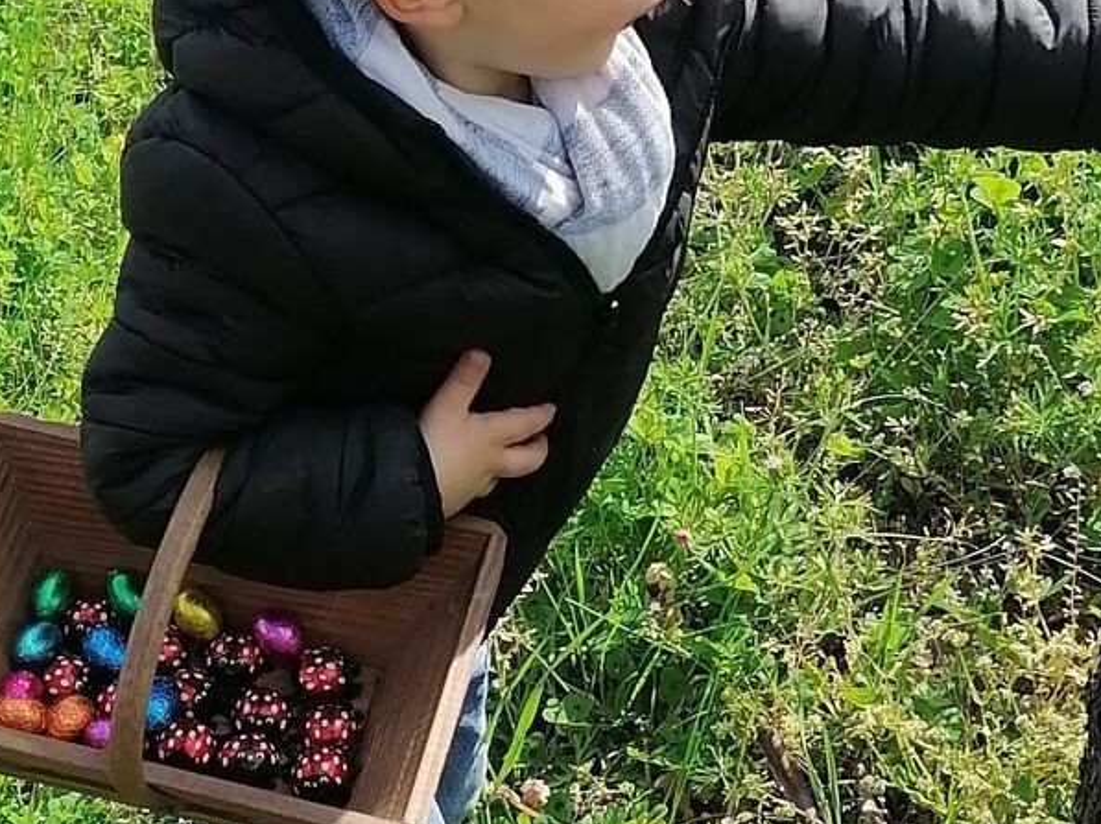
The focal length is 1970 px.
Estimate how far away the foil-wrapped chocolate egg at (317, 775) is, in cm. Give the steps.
Endpoints: (287, 775), (354, 775)
Real size ≈ 7.4 cm
Apparent size = 354 - 287 = 67 px
Distance from the camera = focal length · real size / apparent size = 1970 · 7.4 / 67 = 217.6 cm
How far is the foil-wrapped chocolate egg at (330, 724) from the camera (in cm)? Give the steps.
Endpoints: (299, 724), (361, 724)
Real size ≈ 6.9 cm
Apparent size = 361 - 299 = 62 px
Distance from the camera = focal length · real size / apparent size = 1970 · 6.9 / 62 = 219.2 cm
